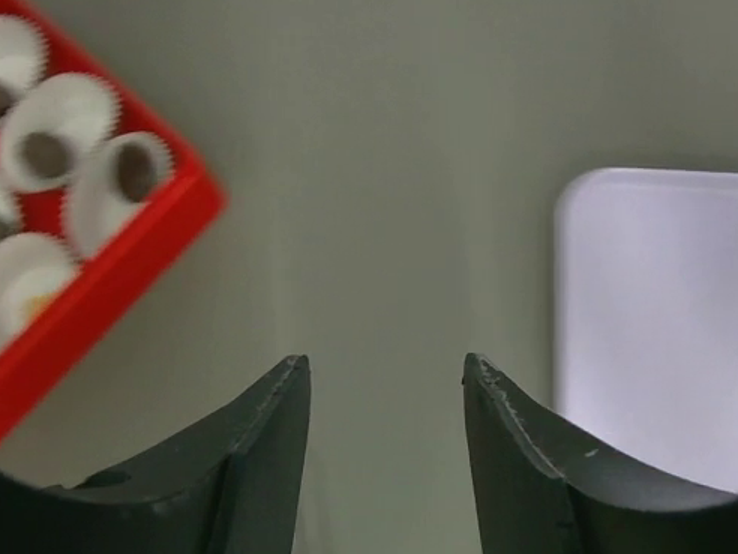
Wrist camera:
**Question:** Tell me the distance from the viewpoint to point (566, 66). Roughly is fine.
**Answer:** ~38 cm.

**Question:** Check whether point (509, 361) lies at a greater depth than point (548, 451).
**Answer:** Yes.

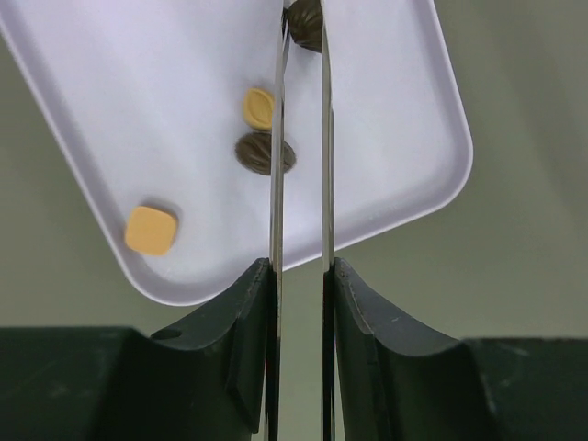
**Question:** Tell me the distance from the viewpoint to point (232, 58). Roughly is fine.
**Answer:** ~20 cm.

